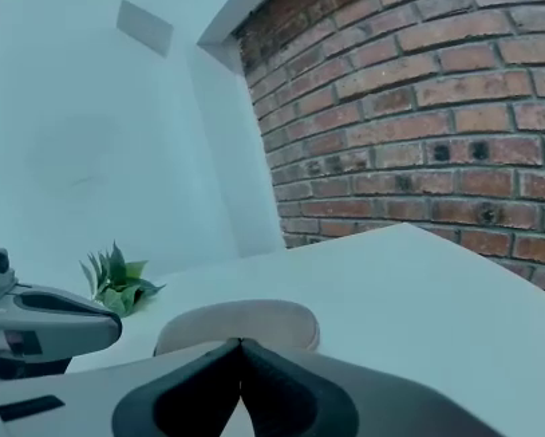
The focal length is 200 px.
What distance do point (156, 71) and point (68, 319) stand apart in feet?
2.73

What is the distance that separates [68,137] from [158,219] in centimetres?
39.8

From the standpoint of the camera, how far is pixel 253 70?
617mm

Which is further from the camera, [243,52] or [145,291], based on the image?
[243,52]

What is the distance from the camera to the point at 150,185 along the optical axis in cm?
59.0

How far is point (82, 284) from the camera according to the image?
17.21 inches

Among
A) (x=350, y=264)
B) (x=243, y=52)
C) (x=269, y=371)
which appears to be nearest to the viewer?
(x=269, y=371)

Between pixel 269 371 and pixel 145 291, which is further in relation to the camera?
pixel 145 291

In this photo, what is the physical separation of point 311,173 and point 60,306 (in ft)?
1.99

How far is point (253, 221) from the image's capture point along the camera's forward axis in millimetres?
694

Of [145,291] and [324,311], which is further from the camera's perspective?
[145,291]

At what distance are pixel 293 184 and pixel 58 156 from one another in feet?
2.45

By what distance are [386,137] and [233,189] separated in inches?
17.56

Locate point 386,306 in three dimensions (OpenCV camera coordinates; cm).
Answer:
(13.4, 9.7, 21.1)

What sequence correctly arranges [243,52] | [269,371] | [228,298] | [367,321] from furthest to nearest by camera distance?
[243,52]
[228,298]
[367,321]
[269,371]

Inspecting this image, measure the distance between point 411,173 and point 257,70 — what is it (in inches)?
21.85

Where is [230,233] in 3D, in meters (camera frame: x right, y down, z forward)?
(-0.134, 0.049, 0.642)

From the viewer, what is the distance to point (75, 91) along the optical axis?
41.3 cm

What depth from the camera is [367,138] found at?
0.46 metres

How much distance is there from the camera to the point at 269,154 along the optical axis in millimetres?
691

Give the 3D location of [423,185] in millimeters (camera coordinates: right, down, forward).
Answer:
(327, -75, 398)

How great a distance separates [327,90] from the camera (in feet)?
1.58

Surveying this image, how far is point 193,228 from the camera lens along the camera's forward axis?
686 mm
